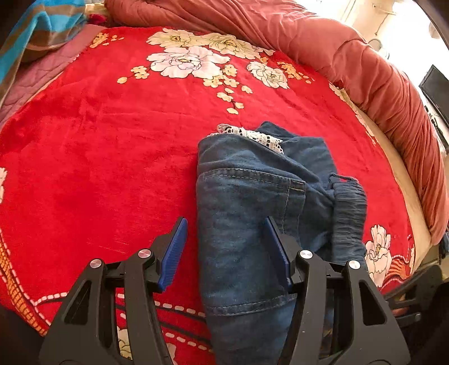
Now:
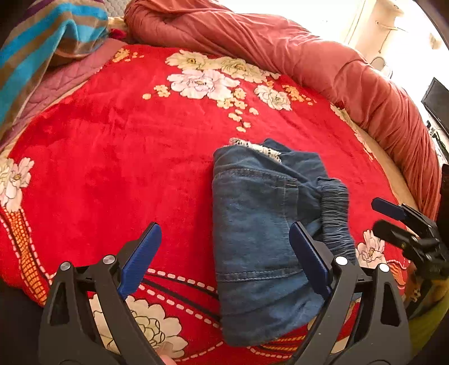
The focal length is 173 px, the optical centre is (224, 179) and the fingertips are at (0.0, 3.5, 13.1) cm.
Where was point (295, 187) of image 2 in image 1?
[302, 193]
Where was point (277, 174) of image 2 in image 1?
[280, 175]
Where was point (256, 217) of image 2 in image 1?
[251, 233]
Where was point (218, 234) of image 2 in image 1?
[203, 258]
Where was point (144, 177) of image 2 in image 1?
[115, 180]
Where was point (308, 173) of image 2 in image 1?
[314, 163]
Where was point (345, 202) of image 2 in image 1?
[362, 216]
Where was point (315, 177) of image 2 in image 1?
[324, 171]
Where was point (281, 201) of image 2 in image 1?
[281, 211]
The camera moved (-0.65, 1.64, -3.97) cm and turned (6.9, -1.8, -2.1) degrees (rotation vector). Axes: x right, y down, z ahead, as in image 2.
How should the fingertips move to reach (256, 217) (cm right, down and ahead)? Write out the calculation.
In image 1: (251, 233)
Lens distortion: small
Without the rotation = (251, 233) rotated by (-6.9, 1.8, 2.1) degrees = (256, 258)
Shift in y = 258 - 217 = 41 px
Pixels from centre = 258 - 179 = 79 px
Depth = (focal length × move down - pixels from centre × move ahead) / shift = (173 × 1.64 - 79 × (-3.97)) / 41 = (283.72 - (-313.63)) / 41 = 597.35 / 41 = 14.6 cm
Right of the camera ≈ 2.9 cm
Down from the camera ≈ 3.3 cm
From the fingertips = (right, down, depth) - fingertips = (2.9, 3.3, 14.6) - (0.0, 3.5, 13.1) = (2.9, -0.2, 1.5) cm
Between the fingers? no
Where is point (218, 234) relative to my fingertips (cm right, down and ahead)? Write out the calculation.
In image 1: (203, 258)
Lens distortion: too large to triangulate
Estimated depth ≈ 13.6 cm
Right of the camera ≈ -0.5 cm
Down from the camera ≈ 4.5 cm
From the fingertips = (right, down, depth) - fingertips = (-0.5, 4.5, 13.6) - (0.0, 3.5, 13.1) = (-0.5, 1.0, 0.5) cm
Between the fingers? maybe
